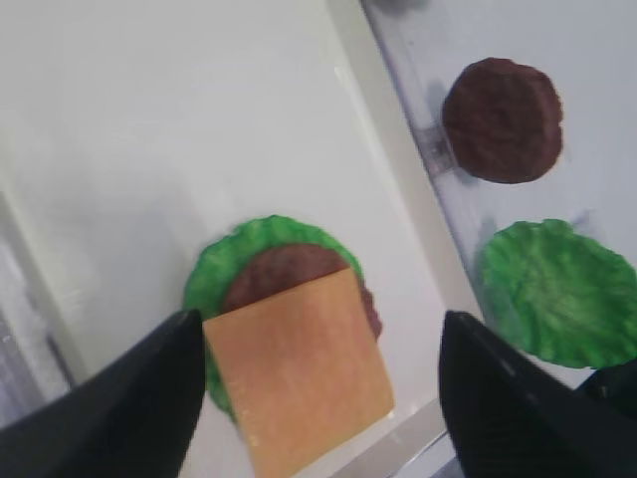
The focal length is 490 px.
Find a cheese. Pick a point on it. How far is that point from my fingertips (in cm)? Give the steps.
Where the fingertips would meet: at (323, 329), depth ≈ 12.1 cm
Cheese: at (297, 356), depth ≈ 23.9 cm
Forward = object depth − fingertip depth = 23.9 − 12.1 = 11.8 cm
Right of the fingertips ≈ -1.2 cm
Down from the fingertips ≈ 4.0 cm
Straight-line distance = √(forward² + right² + down²) = √(11.8² + (-1.2)² + 4.0²) = 12.5 cm
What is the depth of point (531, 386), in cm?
8.2
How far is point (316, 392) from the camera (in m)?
0.24
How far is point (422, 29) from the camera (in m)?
0.38
